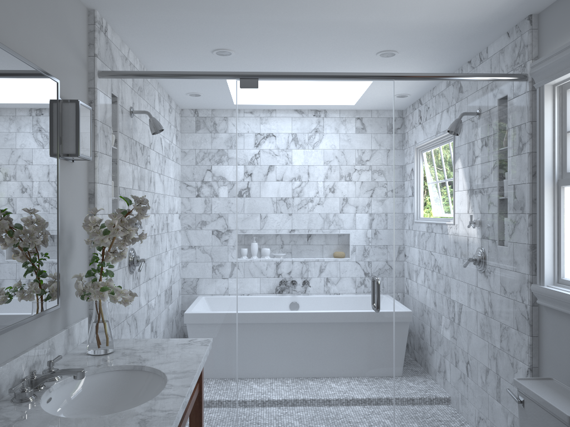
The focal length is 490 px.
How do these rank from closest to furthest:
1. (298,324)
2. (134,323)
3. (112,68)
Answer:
(112,68) → (134,323) → (298,324)

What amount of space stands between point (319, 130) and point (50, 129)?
19.0 feet

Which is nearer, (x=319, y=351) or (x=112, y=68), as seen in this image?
(x=112, y=68)

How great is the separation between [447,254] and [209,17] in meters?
4.28

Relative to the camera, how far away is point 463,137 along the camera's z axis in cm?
640

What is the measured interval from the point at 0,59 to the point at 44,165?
46cm

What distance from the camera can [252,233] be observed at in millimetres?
6803

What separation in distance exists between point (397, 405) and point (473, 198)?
2536mm

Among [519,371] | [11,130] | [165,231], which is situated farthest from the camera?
[165,231]

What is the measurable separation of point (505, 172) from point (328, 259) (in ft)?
7.97

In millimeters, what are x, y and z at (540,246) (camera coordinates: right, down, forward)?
(1316, 170, 2539)

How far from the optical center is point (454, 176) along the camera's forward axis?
20.5 feet

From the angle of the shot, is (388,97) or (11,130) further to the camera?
(388,97)

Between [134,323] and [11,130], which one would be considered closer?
[11,130]

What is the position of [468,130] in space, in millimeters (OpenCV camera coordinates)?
(2376, -1071, 6395)

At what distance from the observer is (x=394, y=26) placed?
2.77m

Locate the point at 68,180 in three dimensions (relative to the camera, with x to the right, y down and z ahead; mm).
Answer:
(-996, -150, 2268)

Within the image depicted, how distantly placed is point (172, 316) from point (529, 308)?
4551mm

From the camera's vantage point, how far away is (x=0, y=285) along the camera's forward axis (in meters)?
1.65

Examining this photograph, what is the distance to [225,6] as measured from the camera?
2498 mm

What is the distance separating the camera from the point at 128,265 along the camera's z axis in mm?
5366

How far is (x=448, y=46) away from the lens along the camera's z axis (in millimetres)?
3096

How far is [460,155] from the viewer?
632cm
